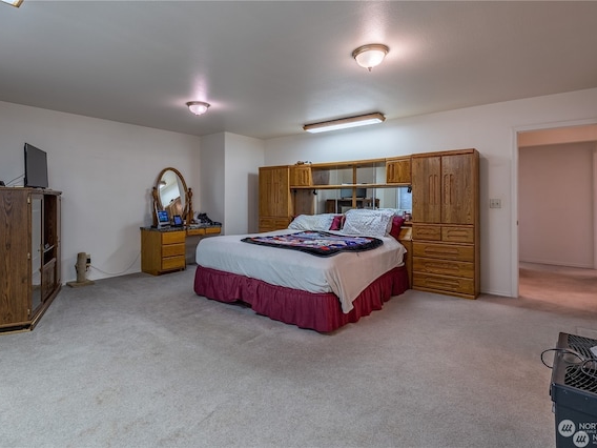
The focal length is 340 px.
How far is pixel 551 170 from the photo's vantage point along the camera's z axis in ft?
21.4

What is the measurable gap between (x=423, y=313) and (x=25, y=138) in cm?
557

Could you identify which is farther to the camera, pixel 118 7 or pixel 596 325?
pixel 596 325

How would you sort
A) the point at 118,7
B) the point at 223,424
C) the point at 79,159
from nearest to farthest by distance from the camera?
1. the point at 223,424
2. the point at 118,7
3. the point at 79,159

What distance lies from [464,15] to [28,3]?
293 centimetres

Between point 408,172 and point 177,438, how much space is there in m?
4.25

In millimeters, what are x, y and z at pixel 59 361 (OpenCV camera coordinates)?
(-1827, 1050, 2630)

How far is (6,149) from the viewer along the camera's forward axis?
4516 millimetres

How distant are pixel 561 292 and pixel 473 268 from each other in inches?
55.7

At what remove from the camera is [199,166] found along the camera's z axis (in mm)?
6833

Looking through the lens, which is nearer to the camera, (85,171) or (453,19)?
(453,19)

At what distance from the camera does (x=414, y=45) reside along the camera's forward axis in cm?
281

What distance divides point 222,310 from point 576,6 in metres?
3.98

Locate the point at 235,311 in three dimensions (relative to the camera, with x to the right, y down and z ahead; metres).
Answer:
(-0.70, 0.98, 3.81)

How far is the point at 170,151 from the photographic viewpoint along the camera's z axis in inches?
250

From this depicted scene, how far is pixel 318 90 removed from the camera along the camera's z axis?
3.98m

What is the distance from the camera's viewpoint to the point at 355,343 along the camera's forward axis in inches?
115

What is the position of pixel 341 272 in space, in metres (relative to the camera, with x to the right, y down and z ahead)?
(0.41, 0.47, 3.22)

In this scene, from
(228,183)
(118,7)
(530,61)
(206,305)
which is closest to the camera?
(118,7)

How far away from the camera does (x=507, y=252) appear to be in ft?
14.5

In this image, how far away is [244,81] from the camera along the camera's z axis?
3.69 m

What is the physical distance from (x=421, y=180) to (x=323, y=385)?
10.7ft

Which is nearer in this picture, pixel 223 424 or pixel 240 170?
pixel 223 424
